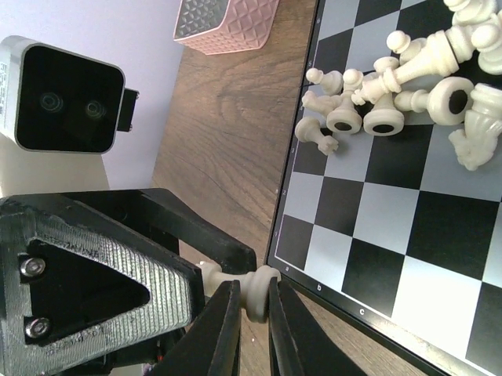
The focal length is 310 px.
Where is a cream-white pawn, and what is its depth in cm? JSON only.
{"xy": [307, 131], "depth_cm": 19.6}
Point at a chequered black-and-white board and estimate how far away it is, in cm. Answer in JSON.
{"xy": [387, 229], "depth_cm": 15.5}
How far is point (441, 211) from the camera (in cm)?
13.4
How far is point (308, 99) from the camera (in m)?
0.175
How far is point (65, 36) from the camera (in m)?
0.509
